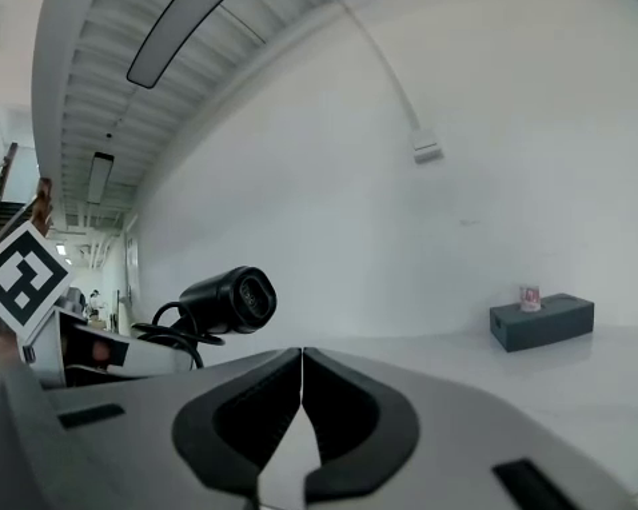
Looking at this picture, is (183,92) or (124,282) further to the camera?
(124,282)

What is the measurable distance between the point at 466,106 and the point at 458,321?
2.196 feet

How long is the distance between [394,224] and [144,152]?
96.82 inches

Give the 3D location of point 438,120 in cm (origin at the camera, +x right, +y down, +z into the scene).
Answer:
(39.6, -42.6, 53.3)

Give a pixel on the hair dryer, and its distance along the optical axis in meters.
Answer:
(220, 301), 0.171 meters

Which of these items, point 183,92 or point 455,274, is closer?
point 455,274

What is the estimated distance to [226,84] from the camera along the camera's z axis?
1.080 m

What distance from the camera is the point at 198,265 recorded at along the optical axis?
3.706 feet

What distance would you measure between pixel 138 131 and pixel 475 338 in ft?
8.650

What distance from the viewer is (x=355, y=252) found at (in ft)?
2.218

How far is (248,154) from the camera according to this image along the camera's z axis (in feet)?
3.028

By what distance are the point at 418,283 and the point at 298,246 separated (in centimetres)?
44.6

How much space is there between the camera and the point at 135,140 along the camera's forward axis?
1334 mm

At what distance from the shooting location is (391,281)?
0.621m

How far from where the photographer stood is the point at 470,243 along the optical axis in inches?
20.09

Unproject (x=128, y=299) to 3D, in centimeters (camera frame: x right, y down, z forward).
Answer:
(-258.5, 65.8, 207.1)

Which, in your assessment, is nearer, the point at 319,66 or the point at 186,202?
the point at 319,66

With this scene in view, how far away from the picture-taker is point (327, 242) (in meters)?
0.722
